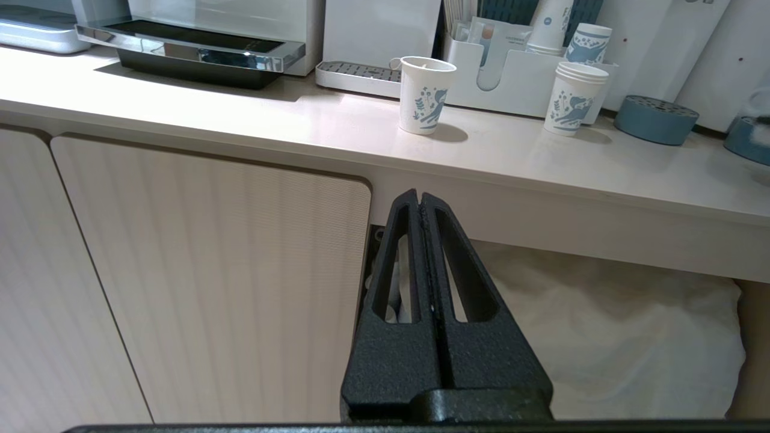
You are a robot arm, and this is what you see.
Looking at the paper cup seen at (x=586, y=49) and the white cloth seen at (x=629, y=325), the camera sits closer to the paper cup.
